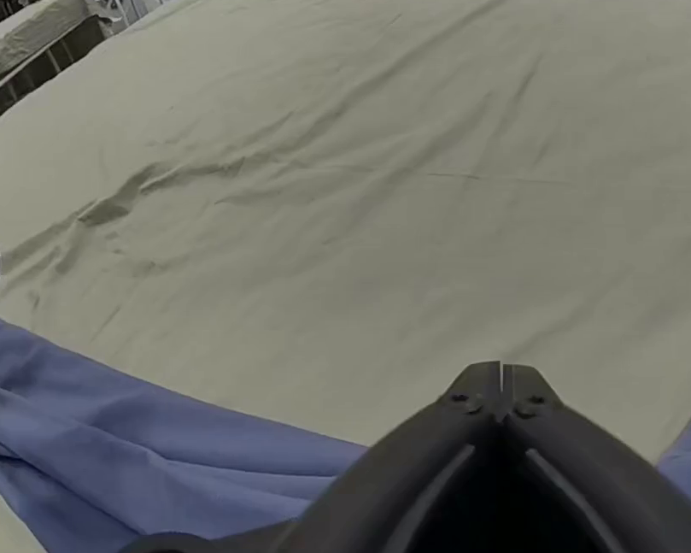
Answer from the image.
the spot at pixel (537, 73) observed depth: 0.389 metres
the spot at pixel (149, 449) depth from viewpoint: 0.255 metres
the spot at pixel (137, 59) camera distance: 0.802 metres
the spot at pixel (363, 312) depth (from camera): 0.276 metres
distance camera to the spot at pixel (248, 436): 0.243 metres
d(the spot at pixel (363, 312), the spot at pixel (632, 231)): 0.163 metres
